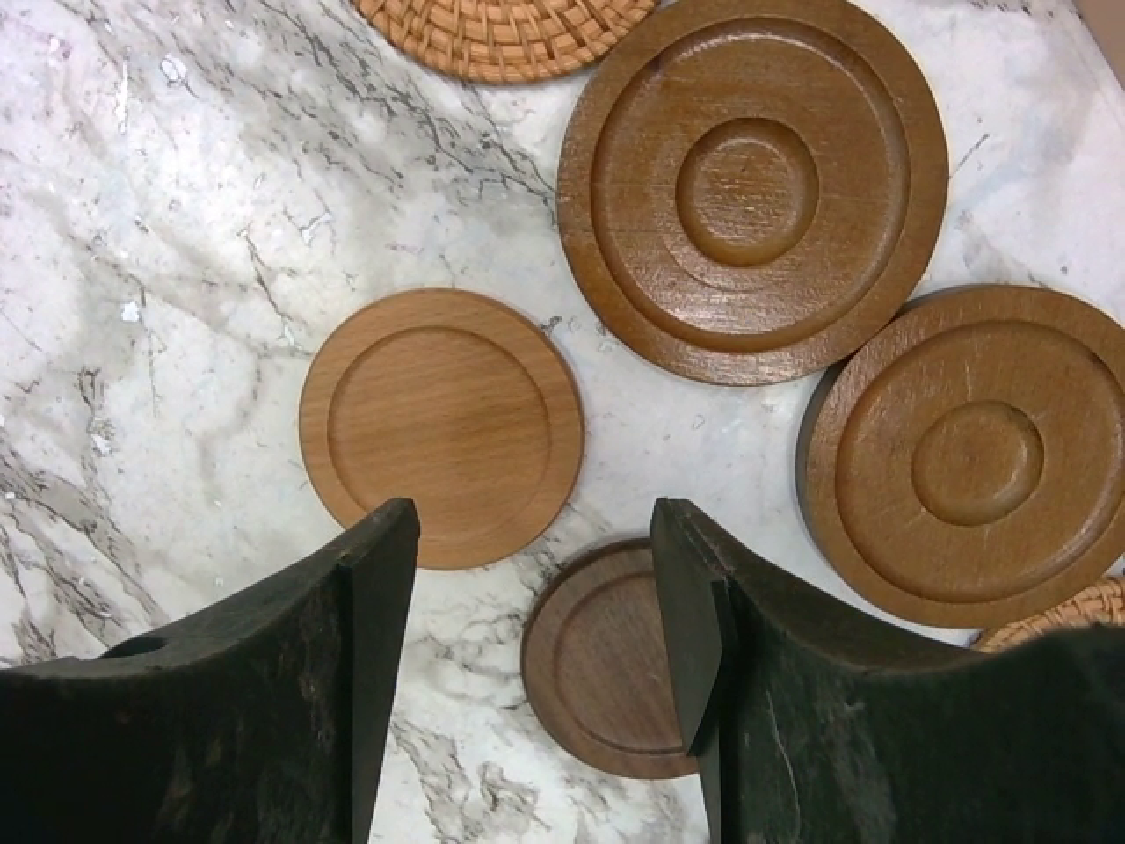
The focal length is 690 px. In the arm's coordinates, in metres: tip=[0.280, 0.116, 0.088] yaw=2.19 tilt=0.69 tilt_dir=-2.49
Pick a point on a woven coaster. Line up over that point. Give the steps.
Woven coaster: pixel (470, 39)
Spot straight below the gripper: (546, 442)
Error right in the picture ≈ -0.019 m
Error up in the picture ≈ 0.114 m
Picture right, in the arm's axes = (cos(yaw), sin(yaw)) = (cos(2.19), sin(2.19)) = (-0.580, 0.814)
Picture up, in the arm's axes = (-sin(yaw), cos(yaw)) = (-0.814, -0.580)
Move = error right × picture right + error up × picture up = -0.019 × (-0.580, 0.814) + 0.114 × (-0.814, -0.580) = (-0.082, -0.082) m
New position = tip + move = (0.280, 0.116) + (-0.082, -0.082) = (0.198, 0.034) m
Distance to move = √((-0.082)² + (-0.082)²) = 0.116 m
Lined up before the move (within 0.02 m)? 0.116 ≥ 0.02, so no
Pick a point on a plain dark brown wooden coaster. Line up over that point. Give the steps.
Plain dark brown wooden coaster: pixel (595, 658)
Spot straight below the gripper: (546, 442)
Error right in the picture ≈ 0.016 m
Error up in the picture ≈ -0.076 m
Picture right, in the arm's axes = (cos(yaw), sin(yaw)) = (cos(2.19), sin(2.19)) = (-0.580, 0.814)
Picture up, in the arm's axes = (-sin(yaw), cos(yaw)) = (-0.814, -0.580)
Move = error right × picture right + error up × picture up = 0.016 × (-0.580, 0.814) + (-0.076) × (-0.814, -0.580) = (0.053, 0.057) m
New position = tip + move = (0.280, 0.116) + (0.053, 0.057) = (0.333, 0.173) m
Distance to move = √(0.053² + 0.057²) = 0.078 m
Lined up before the move (within 0.02 m)? 0.078 ≥ 0.02, so no
